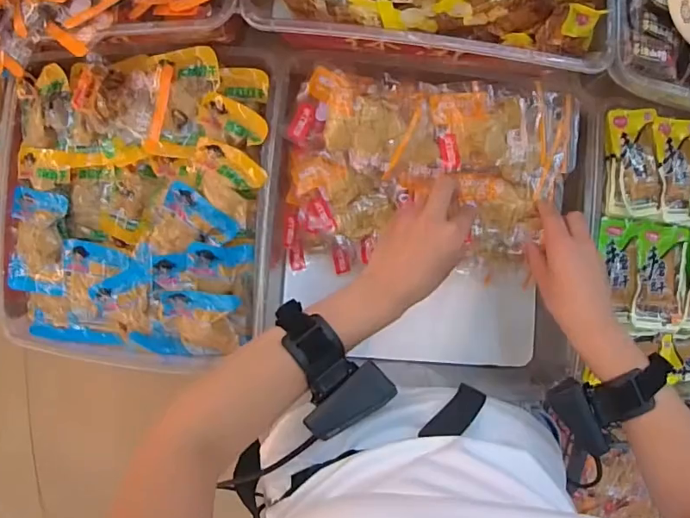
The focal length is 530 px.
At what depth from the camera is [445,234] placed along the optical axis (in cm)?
42.0

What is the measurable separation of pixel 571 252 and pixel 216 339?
0.322 metres

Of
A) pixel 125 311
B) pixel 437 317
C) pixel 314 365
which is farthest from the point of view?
pixel 437 317

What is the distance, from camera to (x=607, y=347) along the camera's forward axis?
15.00 inches

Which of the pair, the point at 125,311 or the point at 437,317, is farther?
the point at 437,317

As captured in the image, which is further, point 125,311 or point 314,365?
point 125,311

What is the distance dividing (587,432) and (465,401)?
109 millimetres

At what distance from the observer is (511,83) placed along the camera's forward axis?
43.3 centimetres

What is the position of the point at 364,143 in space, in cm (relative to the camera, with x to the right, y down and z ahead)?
(1.7, -10.3, 46.3)

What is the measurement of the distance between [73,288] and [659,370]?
54.2cm

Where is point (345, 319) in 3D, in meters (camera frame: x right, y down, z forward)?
(0.000, 0.045, 0.396)

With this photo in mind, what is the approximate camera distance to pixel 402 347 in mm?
544

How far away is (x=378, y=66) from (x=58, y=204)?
0.343 meters

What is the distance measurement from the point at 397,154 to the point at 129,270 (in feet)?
0.912

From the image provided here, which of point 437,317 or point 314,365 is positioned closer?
point 314,365

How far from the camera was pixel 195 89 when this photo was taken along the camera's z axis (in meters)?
0.460

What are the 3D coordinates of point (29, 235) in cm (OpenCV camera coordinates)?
(-33.1, -1.7, 48.2)

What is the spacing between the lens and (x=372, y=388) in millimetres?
387

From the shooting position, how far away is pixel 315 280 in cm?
54.2

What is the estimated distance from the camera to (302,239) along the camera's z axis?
1.741 ft

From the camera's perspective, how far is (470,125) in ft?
1.471

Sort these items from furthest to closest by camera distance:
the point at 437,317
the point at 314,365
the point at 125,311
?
the point at 437,317, the point at 125,311, the point at 314,365

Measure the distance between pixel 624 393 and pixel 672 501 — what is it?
0.099 m
